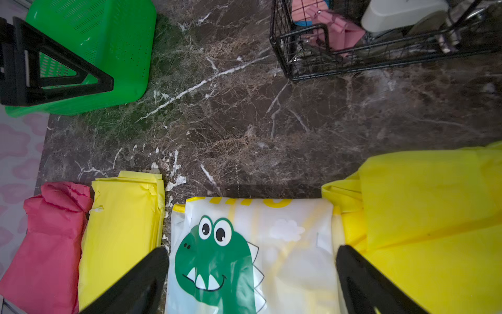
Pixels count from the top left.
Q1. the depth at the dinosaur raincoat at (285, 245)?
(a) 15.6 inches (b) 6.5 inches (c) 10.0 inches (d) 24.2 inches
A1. b

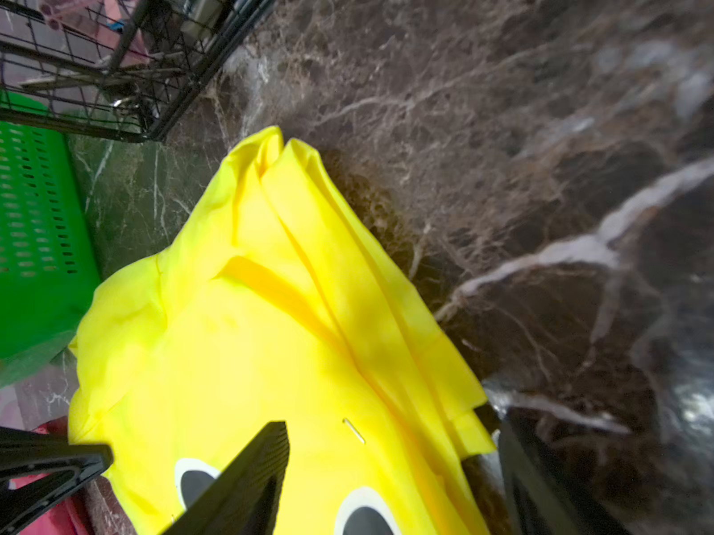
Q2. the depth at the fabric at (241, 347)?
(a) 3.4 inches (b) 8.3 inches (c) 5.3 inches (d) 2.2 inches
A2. c

